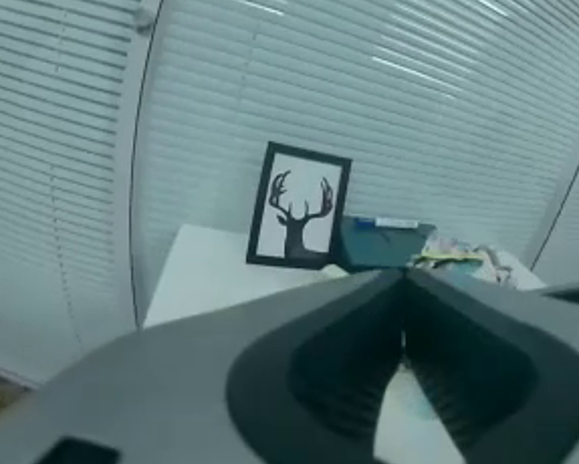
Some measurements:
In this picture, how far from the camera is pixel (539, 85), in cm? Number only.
47.0

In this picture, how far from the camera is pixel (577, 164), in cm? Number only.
59.0

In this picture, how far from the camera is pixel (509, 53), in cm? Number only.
42.9

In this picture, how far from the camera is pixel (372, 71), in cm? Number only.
45.8

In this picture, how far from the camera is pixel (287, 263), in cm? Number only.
54.1

